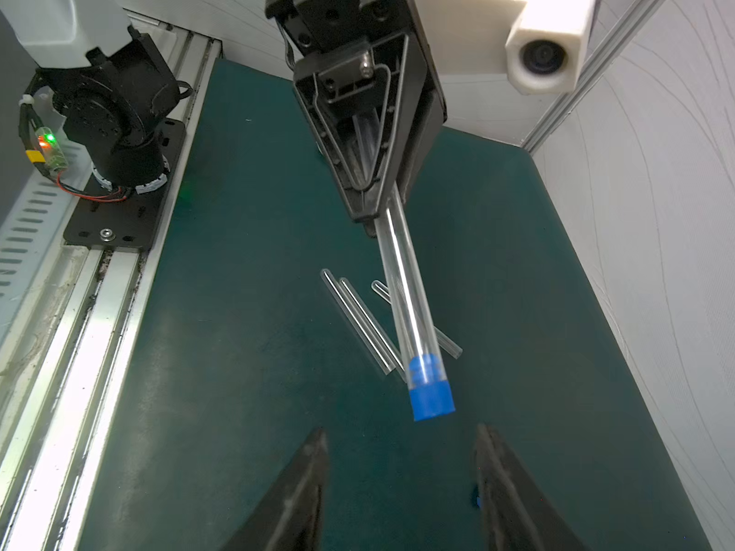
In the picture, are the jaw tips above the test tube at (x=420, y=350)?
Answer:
no
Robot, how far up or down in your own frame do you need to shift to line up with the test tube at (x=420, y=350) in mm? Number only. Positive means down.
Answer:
-8
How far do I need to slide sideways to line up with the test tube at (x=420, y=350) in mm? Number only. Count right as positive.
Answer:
8
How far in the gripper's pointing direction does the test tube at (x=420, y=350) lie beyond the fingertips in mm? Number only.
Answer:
32
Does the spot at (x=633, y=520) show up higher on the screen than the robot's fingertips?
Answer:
no
